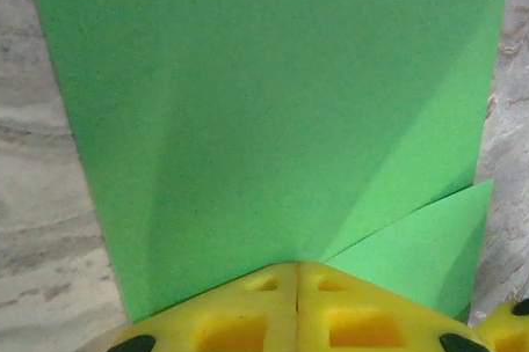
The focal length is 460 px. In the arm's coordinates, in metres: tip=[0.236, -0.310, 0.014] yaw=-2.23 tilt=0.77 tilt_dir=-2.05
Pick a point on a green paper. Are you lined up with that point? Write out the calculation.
Green paper: at (422, 258)
Spot straight below the gripper: (291, 286)
Gap right in the picture ≈ 0.050 m
Gap up in the picture ≈ -0.018 m (measured parallel to the ground, though from here the point appears above the landing spot)
Picture right, in the arm's axes = (cos(yaw), sin(yaw)) = (cos(-2.23), sin(-2.23)) = (-0.612, -0.790)
Picture up, in the arm's axes = (-sin(yaw), cos(yaw)) = (0.790, -0.612)
Move = gap right × picture right + gap up × picture up = 0.050 × (-0.612, -0.790) + (-0.018) × (0.790, -0.612) = (-0.045, -0.028) m
Goal = tip + move = (0.236, -0.310) + (-0.045, -0.028) = (0.191, -0.338) m
Distance to move = √((-0.045)² + (-0.028)²) = 0.053 m
Lined up (within 0.02 m)? 0.053 ≥ 0.02, so no
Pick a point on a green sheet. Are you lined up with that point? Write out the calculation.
Green sheet: at (270, 13)
Spot straight below the gripper: (291, 286)
Gap right in the picture ≈ -0.006 m
Gap up in the picture ≈ 0.056 m
Picture right, in the arm's axes = (cos(yaw), sin(yaw)) = (cos(-2.23), sin(-2.23)) = (-0.612, -0.790)
Picture up, in the arm's axes = (-sin(yaw), cos(yaw)) = (0.790, -0.612)
Move = gap right × picture right + gap up × picture up = -0.006 × (-0.612, -0.790) + 0.056 × (0.790, -0.612) = (0.048, -0.030) m
Goal = tip + move = (0.236, -0.310) + (0.048, -0.030) = (0.284, -0.340) m
Distance to move = √(0.048² + (-0.030)²) = 0.057 m
Lined up (within 0.02 m)? 0.057 ≥ 0.02, so no
